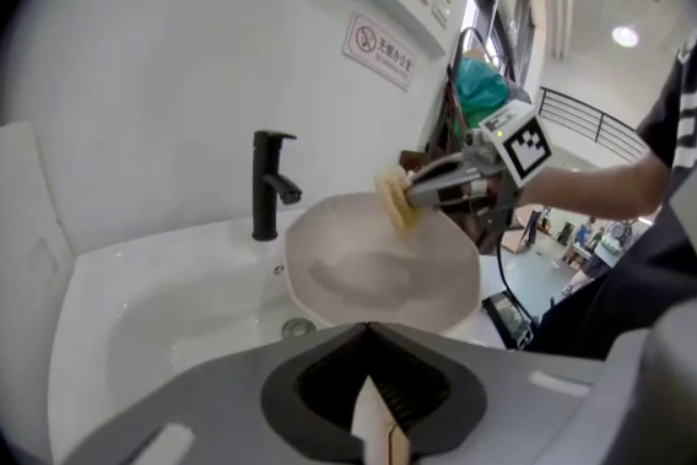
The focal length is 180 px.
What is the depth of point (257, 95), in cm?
25.8
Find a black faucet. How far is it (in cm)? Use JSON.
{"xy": [270, 178], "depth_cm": 23.9}
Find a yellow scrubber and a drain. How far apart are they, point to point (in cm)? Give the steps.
Yellow scrubber: at (390, 183), depth ≈ 22.6 cm
Drain: at (295, 326), depth ≈ 32.2 cm
Difference across the image ≈ 29.1 cm
Depth difference = 32.2 − 22.6 = 9.6 cm
Straight-line distance = √(difference across the image² + depth difference²) = √(29.1² + 9.6²) = 30.6 cm
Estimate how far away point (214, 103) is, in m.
0.218
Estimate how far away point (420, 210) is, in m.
0.242
